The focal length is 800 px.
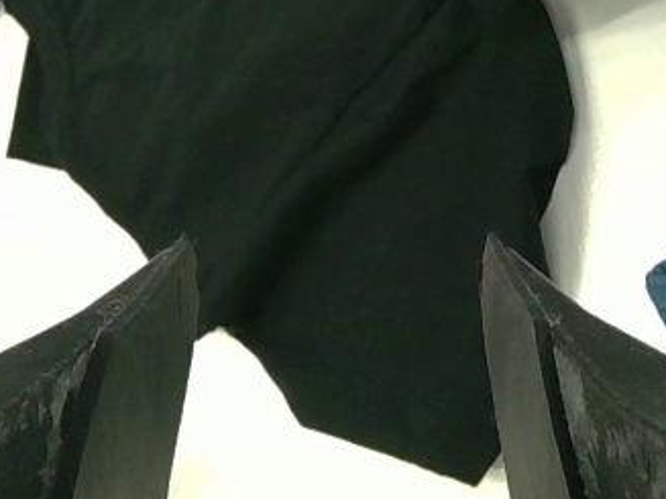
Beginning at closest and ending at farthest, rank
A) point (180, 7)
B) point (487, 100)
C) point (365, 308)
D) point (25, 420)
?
point (25, 420)
point (487, 100)
point (365, 308)
point (180, 7)

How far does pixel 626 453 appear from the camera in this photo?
0.222 feet

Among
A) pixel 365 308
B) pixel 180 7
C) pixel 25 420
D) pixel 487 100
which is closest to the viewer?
pixel 25 420

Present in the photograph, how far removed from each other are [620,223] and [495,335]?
15.6cm

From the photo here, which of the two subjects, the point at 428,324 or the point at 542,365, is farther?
the point at 428,324

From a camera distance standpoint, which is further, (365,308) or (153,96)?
(153,96)

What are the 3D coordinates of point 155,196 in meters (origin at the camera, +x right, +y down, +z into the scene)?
(-0.094, -0.029, 0.429)

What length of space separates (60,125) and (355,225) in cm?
23.5

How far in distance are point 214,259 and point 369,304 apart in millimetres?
97

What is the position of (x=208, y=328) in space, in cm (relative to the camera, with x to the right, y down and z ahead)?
(-6.1, 3.8, 40.4)

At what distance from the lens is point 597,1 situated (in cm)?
27.6

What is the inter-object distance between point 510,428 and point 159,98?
13.34 inches

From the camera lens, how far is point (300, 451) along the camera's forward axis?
371mm

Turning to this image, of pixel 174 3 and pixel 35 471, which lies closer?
pixel 35 471

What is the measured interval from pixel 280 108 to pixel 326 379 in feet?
0.402

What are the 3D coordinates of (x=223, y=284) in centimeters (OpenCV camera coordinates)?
(-5.3, 1.6, 39.4)

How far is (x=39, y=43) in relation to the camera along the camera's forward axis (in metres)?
0.513

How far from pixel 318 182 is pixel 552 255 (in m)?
0.111

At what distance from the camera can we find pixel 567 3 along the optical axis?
28.4 cm

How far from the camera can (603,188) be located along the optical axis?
0.276 metres

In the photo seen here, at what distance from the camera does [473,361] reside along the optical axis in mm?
306

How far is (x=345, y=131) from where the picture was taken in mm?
342

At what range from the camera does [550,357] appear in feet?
0.315
